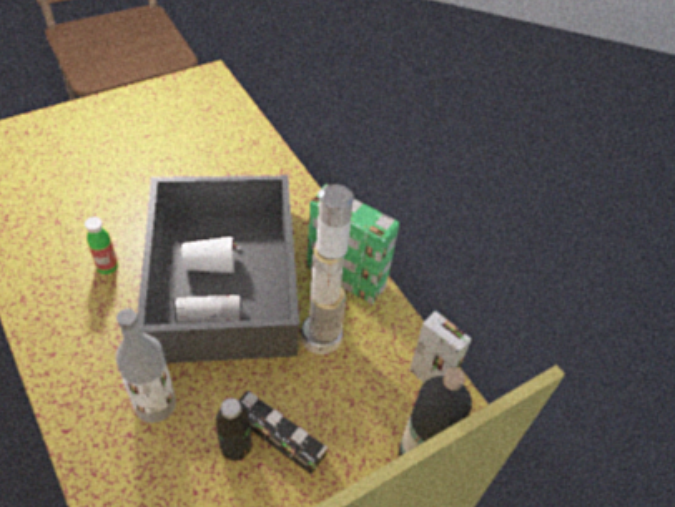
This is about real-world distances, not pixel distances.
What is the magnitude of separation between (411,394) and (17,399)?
1356 millimetres

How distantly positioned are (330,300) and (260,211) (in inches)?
16.71

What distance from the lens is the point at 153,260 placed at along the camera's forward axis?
1.392 meters

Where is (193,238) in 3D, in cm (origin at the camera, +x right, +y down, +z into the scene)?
(-32.6, -3.3, 153.3)

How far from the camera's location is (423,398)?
105.0 cm

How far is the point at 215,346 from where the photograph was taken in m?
1.300

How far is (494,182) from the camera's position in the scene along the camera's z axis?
2806mm

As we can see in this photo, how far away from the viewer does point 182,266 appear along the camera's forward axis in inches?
58.28

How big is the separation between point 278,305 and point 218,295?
0.130 meters

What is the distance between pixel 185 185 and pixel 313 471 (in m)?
0.681

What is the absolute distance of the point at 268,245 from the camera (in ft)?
5.035

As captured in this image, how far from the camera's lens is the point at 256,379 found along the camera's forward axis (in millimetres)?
1322

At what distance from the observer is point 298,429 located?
1219mm

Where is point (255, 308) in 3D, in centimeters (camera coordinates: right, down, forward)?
(-17.4, 11.7, 142.4)

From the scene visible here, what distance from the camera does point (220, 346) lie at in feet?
4.272

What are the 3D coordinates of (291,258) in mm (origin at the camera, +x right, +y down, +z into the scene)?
(-93, 11, 1366)
